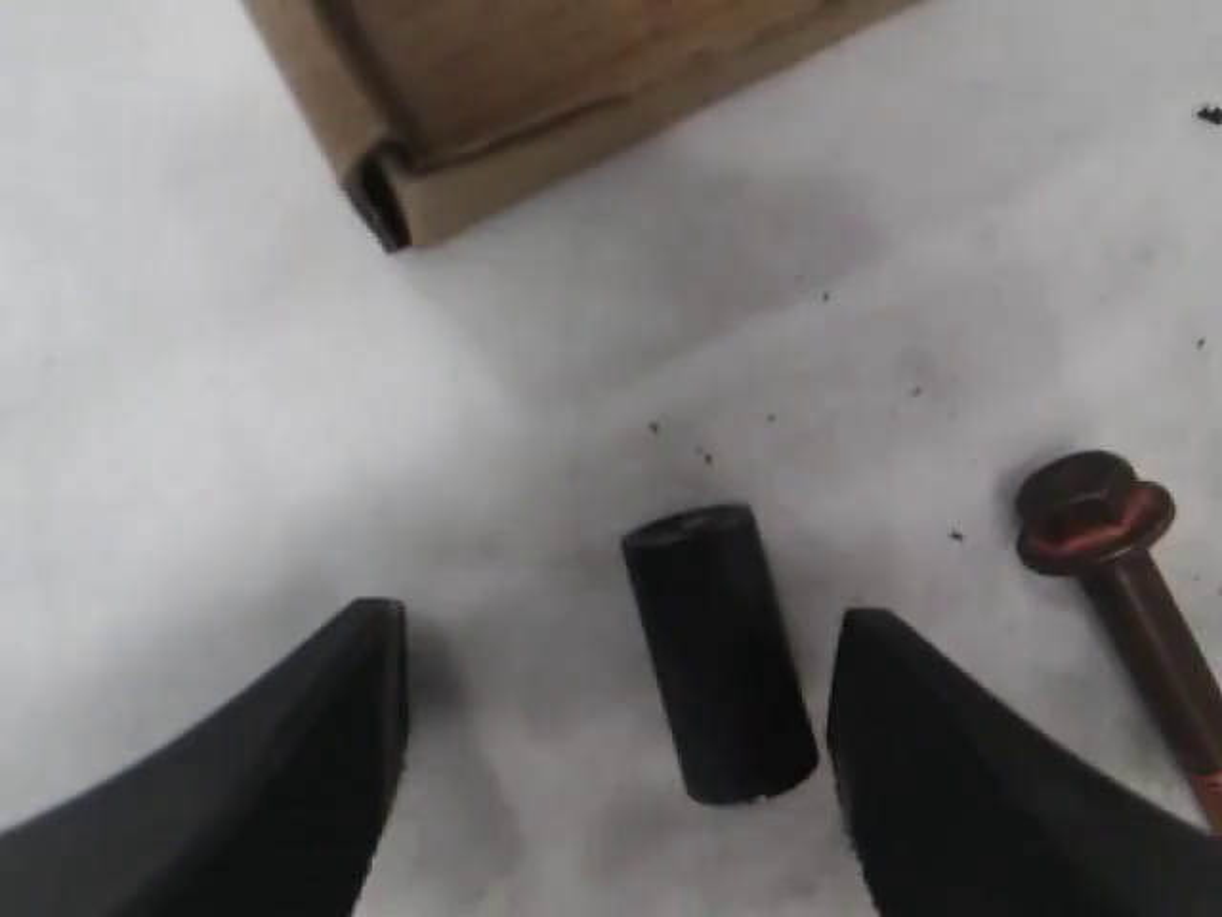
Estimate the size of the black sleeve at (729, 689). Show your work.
Actual size ≈ 3.8 cm
Opposite edges: (683, 512), (759, 800)
Apparent size = √((759 - 683)² + (800 - 512)²) = 298 px
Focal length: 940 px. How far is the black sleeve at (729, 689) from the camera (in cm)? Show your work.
Distance = focal length · actual size / apparent size = 940 · 3.8 / 298 = 12.0 cm
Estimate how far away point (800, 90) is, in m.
0.14
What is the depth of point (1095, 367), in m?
0.15
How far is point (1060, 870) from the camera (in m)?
0.07
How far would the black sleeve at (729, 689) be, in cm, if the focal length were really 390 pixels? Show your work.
Distance = focal length · actual size / apparent size = 390 · 3.8 / 298 = 5.0 cm
